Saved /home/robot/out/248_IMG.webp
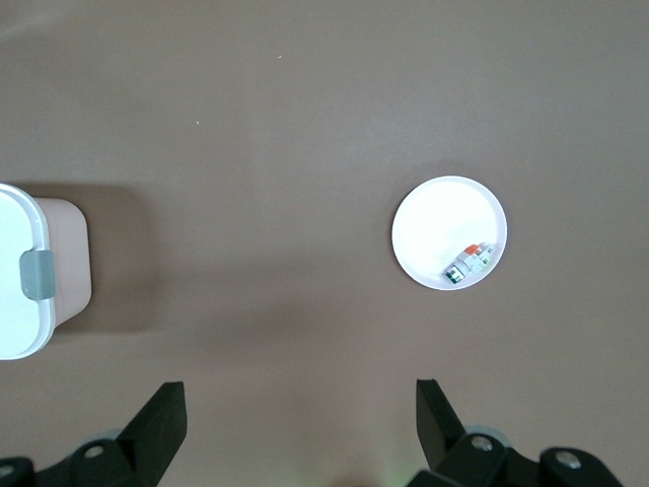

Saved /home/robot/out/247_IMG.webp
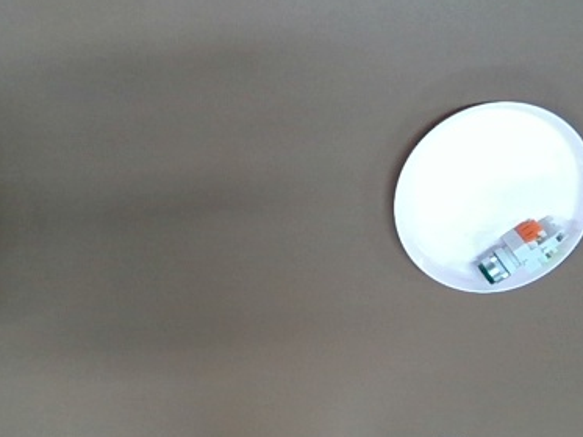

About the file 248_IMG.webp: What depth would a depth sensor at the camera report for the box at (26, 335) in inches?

20.3

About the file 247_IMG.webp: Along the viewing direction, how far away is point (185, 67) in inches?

21.0

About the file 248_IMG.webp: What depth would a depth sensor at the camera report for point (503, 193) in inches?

25.0

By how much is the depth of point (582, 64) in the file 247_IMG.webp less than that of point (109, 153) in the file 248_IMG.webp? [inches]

4.3

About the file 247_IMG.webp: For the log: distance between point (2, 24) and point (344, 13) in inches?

11.6

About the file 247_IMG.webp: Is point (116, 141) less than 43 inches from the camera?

yes

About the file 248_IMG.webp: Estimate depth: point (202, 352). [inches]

26.7

